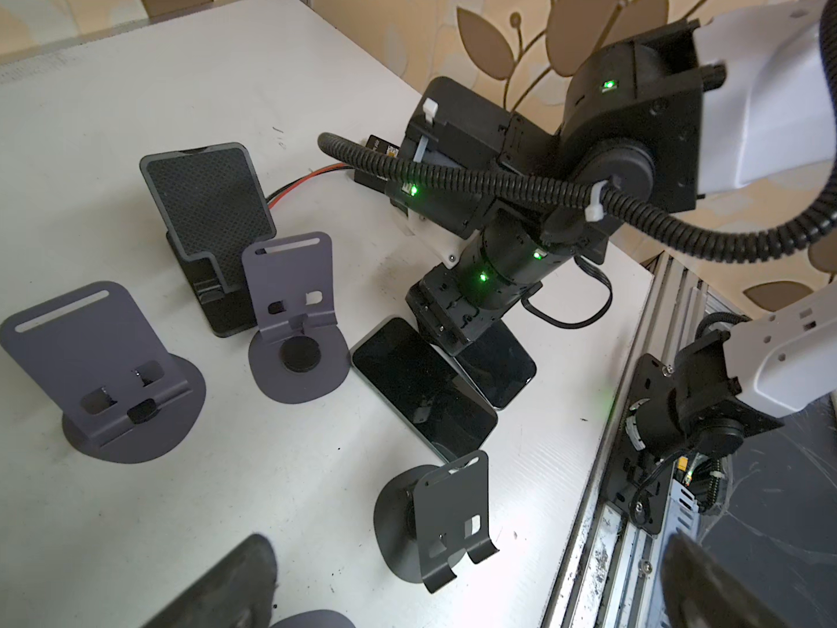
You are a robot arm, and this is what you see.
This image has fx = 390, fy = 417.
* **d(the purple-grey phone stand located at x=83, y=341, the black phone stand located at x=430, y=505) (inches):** 8.8
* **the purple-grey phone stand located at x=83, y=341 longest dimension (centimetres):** 12.8
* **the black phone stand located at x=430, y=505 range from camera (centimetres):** 25.2
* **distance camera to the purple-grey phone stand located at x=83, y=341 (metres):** 0.222
